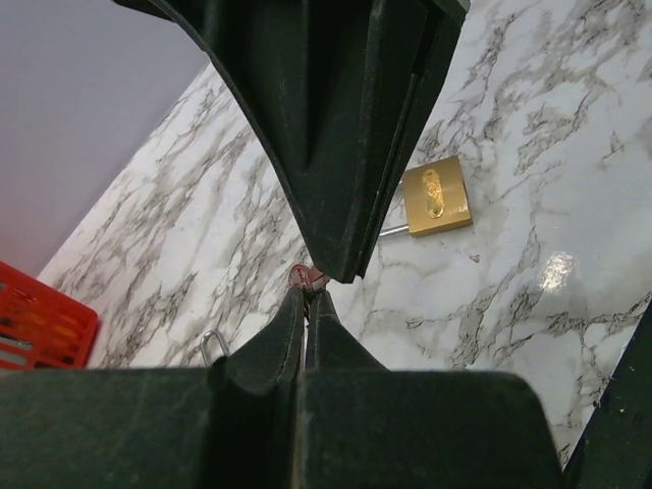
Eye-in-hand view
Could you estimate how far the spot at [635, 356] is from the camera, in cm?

I'd estimate 23 cm.

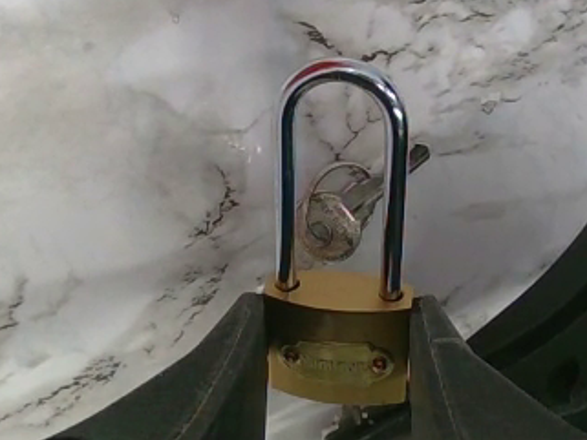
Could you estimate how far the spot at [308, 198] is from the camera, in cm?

I'd estimate 19 cm.

